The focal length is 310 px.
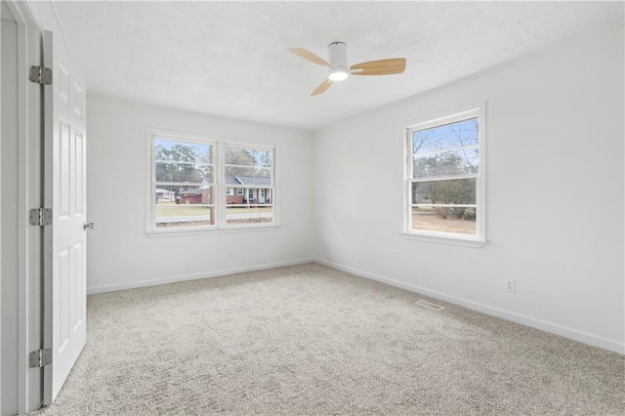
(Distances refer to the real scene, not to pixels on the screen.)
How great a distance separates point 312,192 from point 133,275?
3.09m

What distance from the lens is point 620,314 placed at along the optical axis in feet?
7.75

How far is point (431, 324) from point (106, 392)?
255 centimetres

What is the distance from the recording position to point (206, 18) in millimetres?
2209

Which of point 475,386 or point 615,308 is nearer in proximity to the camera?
point 475,386

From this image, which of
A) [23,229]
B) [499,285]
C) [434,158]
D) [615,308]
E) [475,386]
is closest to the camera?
[23,229]

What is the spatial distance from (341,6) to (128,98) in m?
3.11

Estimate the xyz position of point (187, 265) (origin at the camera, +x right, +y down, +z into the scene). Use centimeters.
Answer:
(-181, 82, 453)

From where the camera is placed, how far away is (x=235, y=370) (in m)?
2.15

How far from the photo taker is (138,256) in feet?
13.7

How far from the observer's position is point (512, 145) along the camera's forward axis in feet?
9.72

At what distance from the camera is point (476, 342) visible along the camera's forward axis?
2551mm

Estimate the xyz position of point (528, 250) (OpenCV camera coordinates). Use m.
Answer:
(1.97, 0.39, 2.87)

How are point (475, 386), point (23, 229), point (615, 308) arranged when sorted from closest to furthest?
point (23, 229)
point (475, 386)
point (615, 308)

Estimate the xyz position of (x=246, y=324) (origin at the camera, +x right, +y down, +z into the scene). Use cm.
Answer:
(-61, 109, 293)

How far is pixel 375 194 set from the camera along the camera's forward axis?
445cm

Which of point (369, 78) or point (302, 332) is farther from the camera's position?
point (369, 78)

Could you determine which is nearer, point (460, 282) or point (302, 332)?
point (302, 332)

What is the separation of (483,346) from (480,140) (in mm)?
1961

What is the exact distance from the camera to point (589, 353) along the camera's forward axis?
2350 millimetres

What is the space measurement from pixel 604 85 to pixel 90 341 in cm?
453

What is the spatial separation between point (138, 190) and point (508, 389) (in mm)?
4385

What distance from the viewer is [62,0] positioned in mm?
2035
